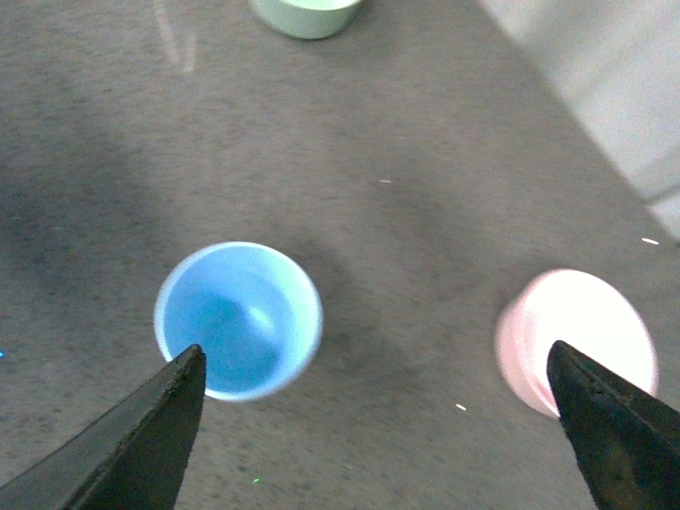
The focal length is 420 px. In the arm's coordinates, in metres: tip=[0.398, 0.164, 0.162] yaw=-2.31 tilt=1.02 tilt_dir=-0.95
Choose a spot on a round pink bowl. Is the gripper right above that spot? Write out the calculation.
Round pink bowl: pixel (567, 305)
Going straight down, the gripper lands at: (246, 424)
Gap right in the image ≈ 0.257 m
Gap up in the image ≈ 0.104 m
Image right, in the arm's axes = (cos(yaw), sin(yaw)) = (cos(-2.31), sin(-2.31)) = (-0.674, -0.739)
Image up, in the arm's axes = (-sin(yaw), cos(yaw)) = (0.739, -0.674)
Move = gap right * image right + gap up * image up = 0.257 * (-0.674, -0.739) + 0.104 * (0.739, -0.674) = (-0.096, -0.260) m
New position = tip + move = (0.398, 0.164) + (-0.096, -0.260) = (0.302, -0.096) m
Distance to move = sqrt((-0.096)^2 + (-0.260)^2) = 0.277 m
Lined up (within 0.02 m)? 0.277 >= 0.02, so no
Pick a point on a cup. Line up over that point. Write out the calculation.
Cup: pixel (239, 300)
Going straight down, the gripper lands at: (246, 424)
Gap right in the image ≈ -0.018 m
Gap up in the image ≈ 0.070 m
Image right, in the arm's axes = (cos(yaw), sin(yaw)) = (cos(-2.31), sin(-2.31)) = (-0.674, -0.739)
Image up, in the arm's axes = (-sin(yaw), cos(yaw)) = (0.739, -0.674)
Move = gap right * image right + gap up * image up = -0.018 * (-0.674, -0.739) + 0.070 * (0.739, -0.674) = (0.064, -0.034) m
New position = tip + move = (0.398, 0.164) + (0.064, -0.034) = (0.462, 0.130) m
Distance to move = sqrt(0.064^2 + (-0.034)^2) = 0.072 m
Lined up already (within 0.02 m)? 0.072 >= 0.02, so no
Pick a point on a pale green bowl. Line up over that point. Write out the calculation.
Pale green bowl: pixel (299, 18)
Going straight down, the gripper lands at: (246, 424)
Gap right in the image ≈ 0.001 m
Gap up in the image ≈ 0.338 m
Image right, in the arm's axes = (cos(yaw), sin(yaw)) = (cos(-2.31), sin(-2.31)) = (-0.674, -0.739)
Image up, in the arm's axes = (-sin(yaw), cos(yaw)) = (0.739, -0.674)
Move = gap right * image right + gap up * image up = 0.001 * (-0.674, -0.739) + 0.338 * (0.739, -0.674) = (0.249, -0.229) m
New position = tip + move = (0.398, 0.164) + (0.249, -0.229) = (0.647, -0.065) m
Distance to move = sqrt(0.249^2 + (-0.229)^2) = 0.338 m
Lined up already (within 0.02 m)? 0.338 >= 0.02, so no
